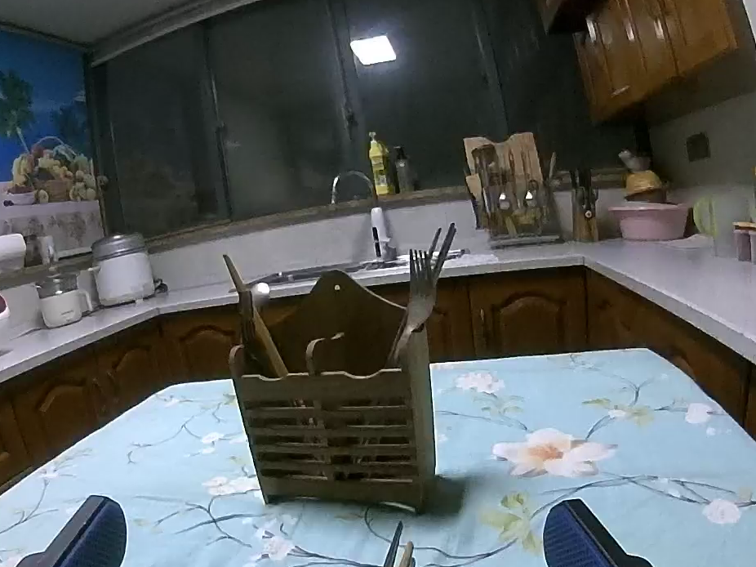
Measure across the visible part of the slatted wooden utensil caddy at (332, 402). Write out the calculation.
Real size ~ 19.5 cm
Edges: (323, 275), (339, 499)
Apparent size = sqrt((339 - 323)**2 + (499 - 275)**2) = 225 px
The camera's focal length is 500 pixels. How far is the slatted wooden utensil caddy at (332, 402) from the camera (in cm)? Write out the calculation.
Distance from the camera = focal length * real size / apparent size = 500 * 19.5 / 225 = 43.3 cm
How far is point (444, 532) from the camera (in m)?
0.358
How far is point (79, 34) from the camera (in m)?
2.111
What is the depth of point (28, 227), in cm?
199.0
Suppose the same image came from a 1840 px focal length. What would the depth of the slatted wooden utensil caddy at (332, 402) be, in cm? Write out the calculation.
Distance from the camera = focal length * real size / apparent size = 1840 * 19.5 / 225 = 159.5 cm
